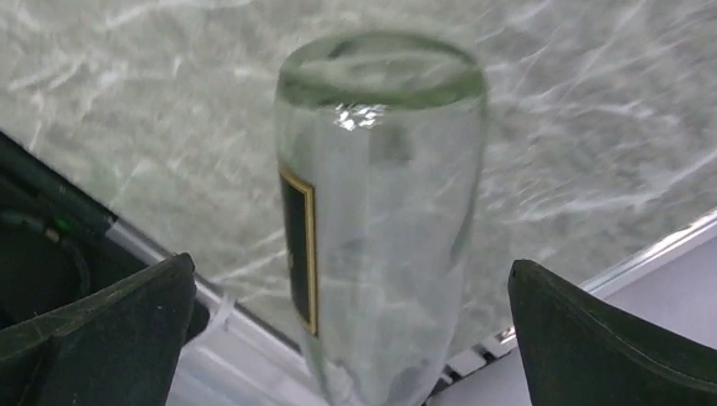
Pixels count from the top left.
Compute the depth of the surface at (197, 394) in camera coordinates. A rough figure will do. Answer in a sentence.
Its depth is about 368 mm.
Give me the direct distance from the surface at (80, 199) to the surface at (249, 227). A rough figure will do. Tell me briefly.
Looks like 89 mm.
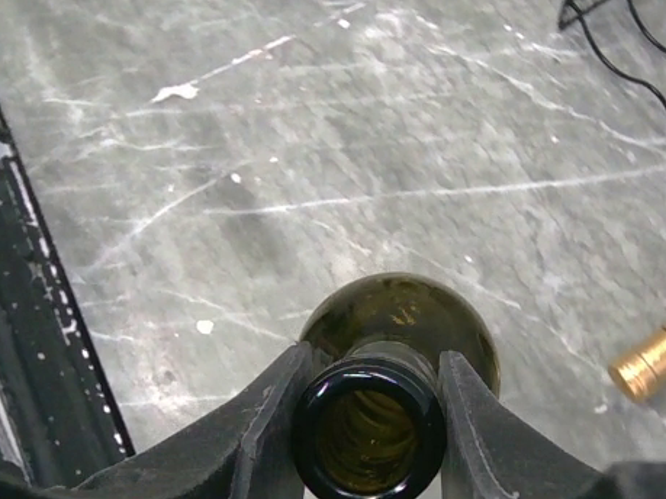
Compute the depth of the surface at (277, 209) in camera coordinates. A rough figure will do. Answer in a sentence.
Its depth is about 446 mm.
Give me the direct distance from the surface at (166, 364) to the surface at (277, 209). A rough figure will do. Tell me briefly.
Looks like 128 mm.
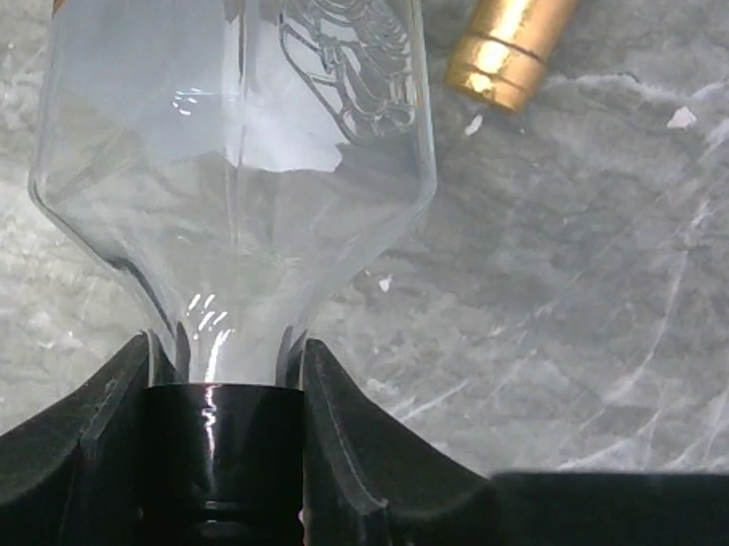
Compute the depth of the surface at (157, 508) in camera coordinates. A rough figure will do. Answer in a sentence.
Its depth is about 108 mm.
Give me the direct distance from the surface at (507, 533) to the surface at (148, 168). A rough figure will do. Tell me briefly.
Looks like 95 mm.
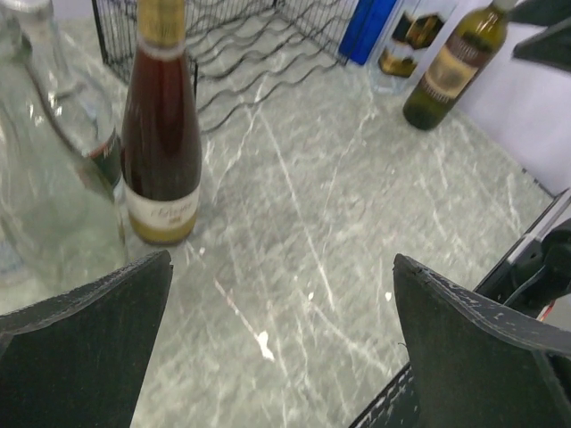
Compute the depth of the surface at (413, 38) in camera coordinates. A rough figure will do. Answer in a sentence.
Its depth is about 626 mm.
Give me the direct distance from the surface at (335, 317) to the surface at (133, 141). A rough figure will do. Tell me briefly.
Looks like 300 mm.
